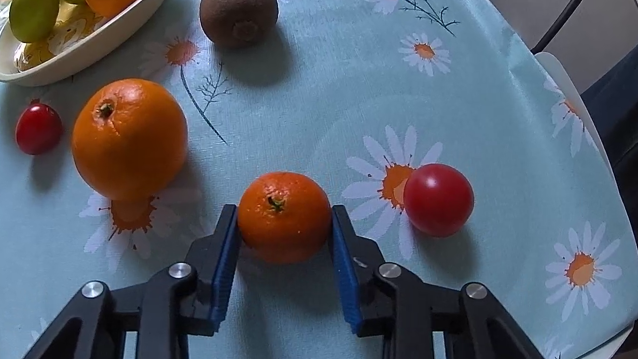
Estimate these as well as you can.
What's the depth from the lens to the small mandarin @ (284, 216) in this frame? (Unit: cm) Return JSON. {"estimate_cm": 10.0}
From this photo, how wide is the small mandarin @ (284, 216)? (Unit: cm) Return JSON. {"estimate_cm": 3.5}
